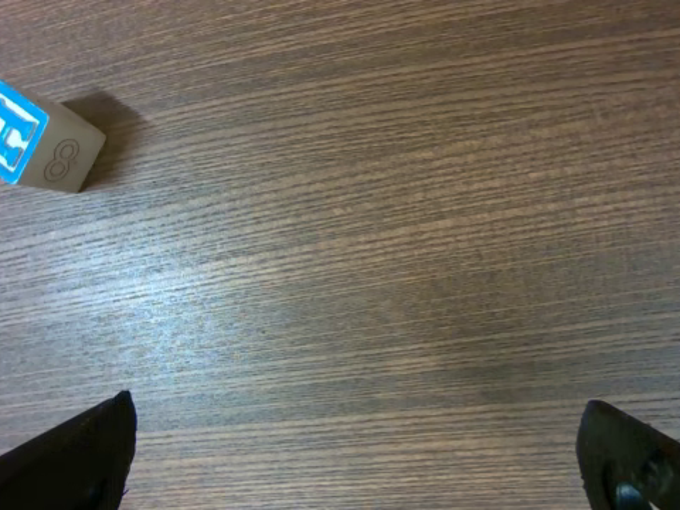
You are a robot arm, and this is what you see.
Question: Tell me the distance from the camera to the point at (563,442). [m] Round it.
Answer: 0.16

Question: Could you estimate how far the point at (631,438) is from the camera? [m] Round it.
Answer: 0.08

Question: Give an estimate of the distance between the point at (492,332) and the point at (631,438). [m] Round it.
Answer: 0.09

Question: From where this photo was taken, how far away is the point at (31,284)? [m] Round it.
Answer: 0.21

